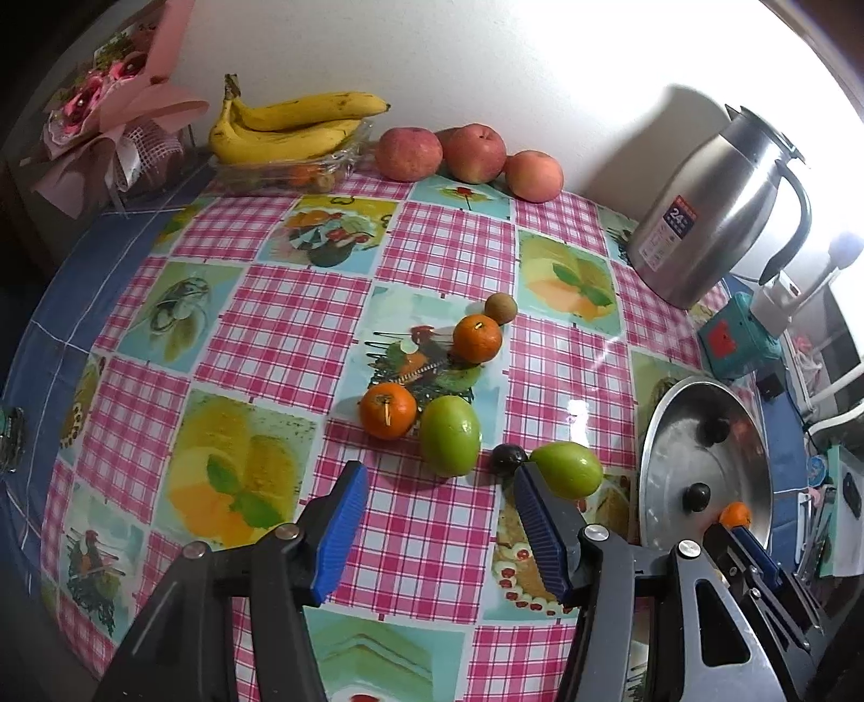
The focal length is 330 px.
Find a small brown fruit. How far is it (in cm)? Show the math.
Location: (502, 308)
Opposite edges: (487, 298), (514, 317)
Span in pixels = sqrt((514 - 487)^2 + (317 - 298)^2) = 33 px
Physical span: about 2.6 cm
Distance = focal length * physical span / span in pixels = 330 * 2.6 / 33 = 26.0 cm
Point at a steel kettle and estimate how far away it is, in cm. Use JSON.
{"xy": [679, 252], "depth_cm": 27.5}
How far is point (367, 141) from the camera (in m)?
0.33
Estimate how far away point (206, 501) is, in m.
0.18
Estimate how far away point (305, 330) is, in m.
0.24
